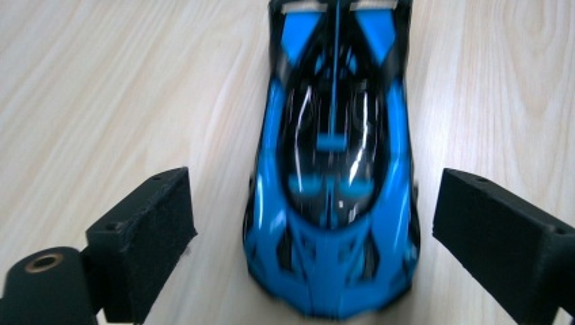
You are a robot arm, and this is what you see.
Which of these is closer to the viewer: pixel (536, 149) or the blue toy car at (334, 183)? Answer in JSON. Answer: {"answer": "blue toy car at (334, 183)"}
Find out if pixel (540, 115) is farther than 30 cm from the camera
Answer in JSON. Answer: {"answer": false}
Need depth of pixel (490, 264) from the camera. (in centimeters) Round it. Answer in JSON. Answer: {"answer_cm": 7}
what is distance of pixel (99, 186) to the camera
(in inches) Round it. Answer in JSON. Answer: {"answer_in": 6}
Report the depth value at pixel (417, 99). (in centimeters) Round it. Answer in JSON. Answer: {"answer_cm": 15}
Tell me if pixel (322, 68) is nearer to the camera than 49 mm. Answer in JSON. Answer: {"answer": false}
